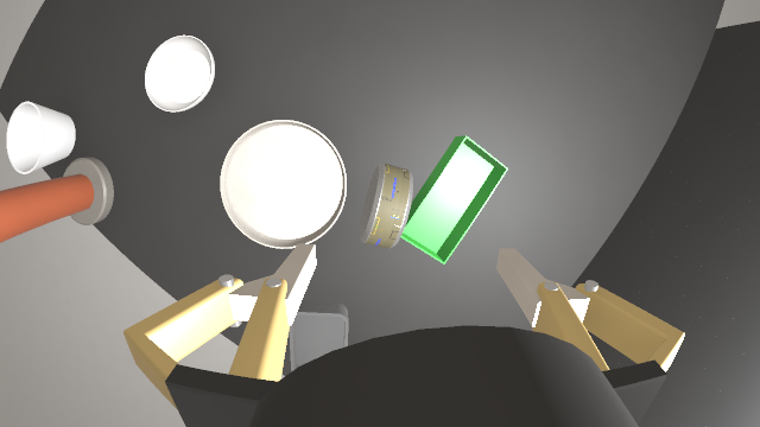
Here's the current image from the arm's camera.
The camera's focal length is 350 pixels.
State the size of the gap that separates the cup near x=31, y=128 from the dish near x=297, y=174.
239 mm
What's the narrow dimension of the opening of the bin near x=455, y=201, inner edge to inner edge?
60 mm
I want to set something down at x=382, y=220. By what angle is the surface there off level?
10°
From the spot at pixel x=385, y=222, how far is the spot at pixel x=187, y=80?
284 mm
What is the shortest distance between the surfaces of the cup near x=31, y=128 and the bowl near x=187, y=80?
141 mm
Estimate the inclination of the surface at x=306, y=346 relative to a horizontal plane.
0°
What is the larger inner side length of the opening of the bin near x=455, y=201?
128 mm
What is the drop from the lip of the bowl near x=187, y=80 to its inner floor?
24 mm
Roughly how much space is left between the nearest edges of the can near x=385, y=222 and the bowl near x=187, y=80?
206 mm
